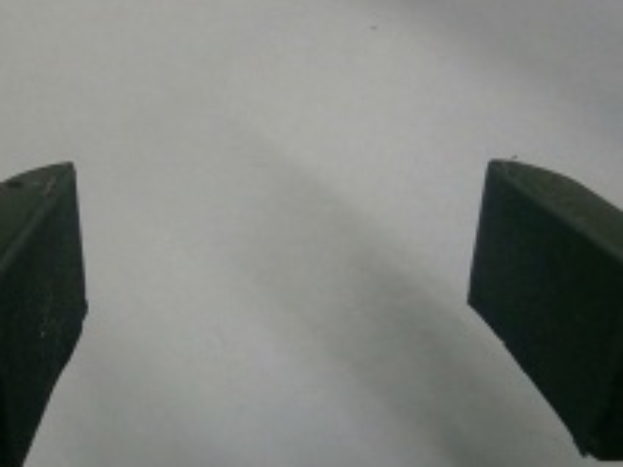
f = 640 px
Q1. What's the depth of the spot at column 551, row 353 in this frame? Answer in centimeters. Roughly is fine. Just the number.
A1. 9

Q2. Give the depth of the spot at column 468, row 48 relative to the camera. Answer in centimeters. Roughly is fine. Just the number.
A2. 16

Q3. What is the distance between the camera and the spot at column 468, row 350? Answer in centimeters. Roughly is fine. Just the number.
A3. 13

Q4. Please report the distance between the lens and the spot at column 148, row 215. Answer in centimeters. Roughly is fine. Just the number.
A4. 15

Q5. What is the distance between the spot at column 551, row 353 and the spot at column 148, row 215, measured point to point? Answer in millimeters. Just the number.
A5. 96

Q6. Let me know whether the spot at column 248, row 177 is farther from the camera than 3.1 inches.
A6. Yep.

